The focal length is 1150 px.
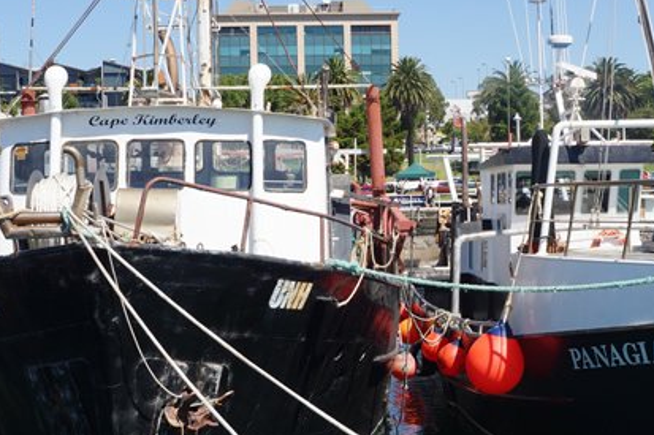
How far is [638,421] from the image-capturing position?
10.2 metres

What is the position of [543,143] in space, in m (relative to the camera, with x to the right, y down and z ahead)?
(2.54, -0.87, 13.33)

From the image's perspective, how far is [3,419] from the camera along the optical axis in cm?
1082

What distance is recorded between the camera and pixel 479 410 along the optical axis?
13.9m

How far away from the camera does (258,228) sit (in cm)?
1139

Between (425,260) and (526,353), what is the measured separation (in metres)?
23.6

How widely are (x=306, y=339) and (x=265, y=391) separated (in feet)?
2.10

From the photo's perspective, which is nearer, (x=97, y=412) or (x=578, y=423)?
(x=97, y=412)

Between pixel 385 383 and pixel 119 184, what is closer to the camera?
pixel 119 184

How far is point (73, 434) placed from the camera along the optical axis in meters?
9.53

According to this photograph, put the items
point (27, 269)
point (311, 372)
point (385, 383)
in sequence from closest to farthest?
point (27, 269)
point (311, 372)
point (385, 383)

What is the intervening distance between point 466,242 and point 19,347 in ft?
30.4

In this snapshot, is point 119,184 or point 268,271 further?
point 119,184

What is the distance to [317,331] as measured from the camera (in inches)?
423

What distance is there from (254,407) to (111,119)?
328cm

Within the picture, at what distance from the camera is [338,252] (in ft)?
42.1

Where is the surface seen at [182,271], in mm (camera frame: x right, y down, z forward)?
(-1126, 423, 9092)

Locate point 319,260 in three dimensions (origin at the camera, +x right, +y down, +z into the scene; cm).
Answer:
(-8, 44, 1180)

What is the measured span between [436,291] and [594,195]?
17.0 ft

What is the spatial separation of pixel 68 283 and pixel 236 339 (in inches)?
61.0

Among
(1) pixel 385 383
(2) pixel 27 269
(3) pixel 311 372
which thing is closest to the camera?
(2) pixel 27 269

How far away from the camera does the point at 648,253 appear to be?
11.2 metres

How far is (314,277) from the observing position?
10.3m
